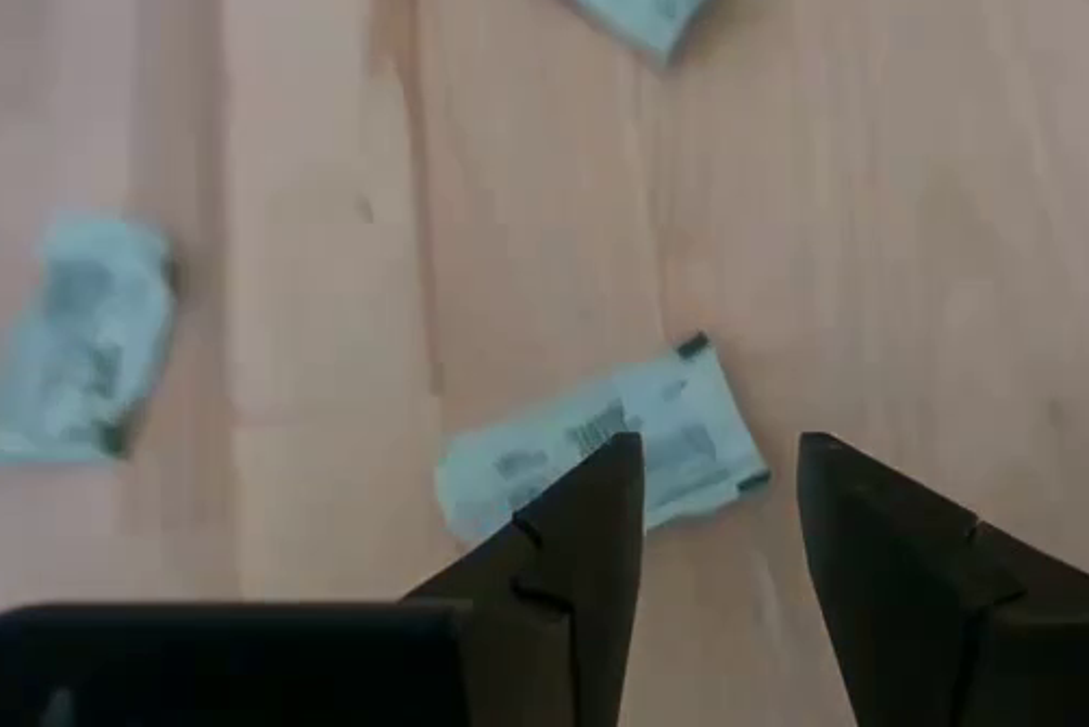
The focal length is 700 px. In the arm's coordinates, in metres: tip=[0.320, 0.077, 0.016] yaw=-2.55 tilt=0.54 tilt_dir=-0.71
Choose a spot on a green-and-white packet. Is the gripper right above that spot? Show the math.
Green-and-white packet: at (662, 400)
Going straight down, the gripper lands at: (725, 461)
Offset right in the image ~ -0.012 m
Offset up in the image ~ 0.011 m
Image right, in the arm's axes = (cos(yaw), sin(yaw)) = (cos(-2.55), sin(-2.55)) = (-0.830, -0.558)
Image up, in the arm's axes = (-sin(yaw), cos(yaw)) = (0.558, -0.830)
Move = offset right * image right + offset up * image up = -0.012 * (-0.830, -0.558) + 0.011 * (0.558, -0.830) = (0.016, -0.002) m
Goal = tip + move = (0.320, 0.077) + (0.016, -0.002) = (0.336, 0.075) m
Length of the move = sqrt(0.016**2 + (-0.002)**2) = 0.016 m
Lined up (within 0.02 m)? 0.016 < 0.02, so yes
